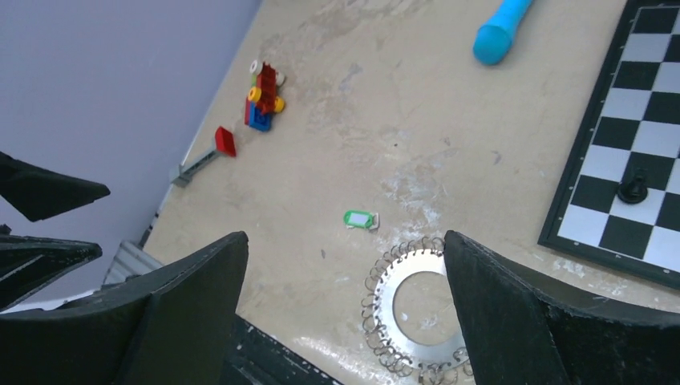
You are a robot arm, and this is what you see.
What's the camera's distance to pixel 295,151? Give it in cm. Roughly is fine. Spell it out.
Sixty-one centimetres.
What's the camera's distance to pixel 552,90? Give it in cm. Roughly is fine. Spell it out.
Forty-three centimetres.
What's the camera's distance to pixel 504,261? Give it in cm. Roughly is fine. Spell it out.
Eleven centimetres.
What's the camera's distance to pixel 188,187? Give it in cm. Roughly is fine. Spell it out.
Seventy-three centimetres.
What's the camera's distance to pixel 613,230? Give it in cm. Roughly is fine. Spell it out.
Thirty-four centimetres.
